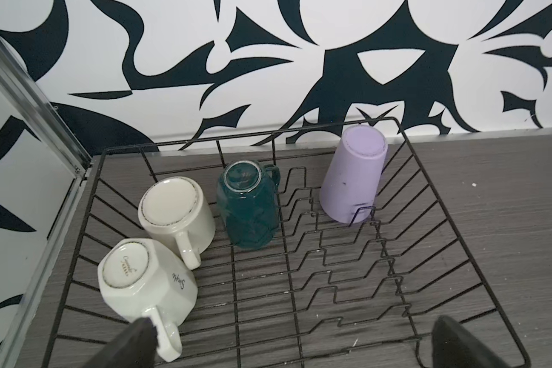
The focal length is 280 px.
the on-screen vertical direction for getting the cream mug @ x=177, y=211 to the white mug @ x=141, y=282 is down
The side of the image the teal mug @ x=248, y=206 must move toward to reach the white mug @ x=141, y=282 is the left.
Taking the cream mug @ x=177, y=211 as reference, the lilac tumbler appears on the right side in the photo.
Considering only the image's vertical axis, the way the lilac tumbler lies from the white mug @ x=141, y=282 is up.
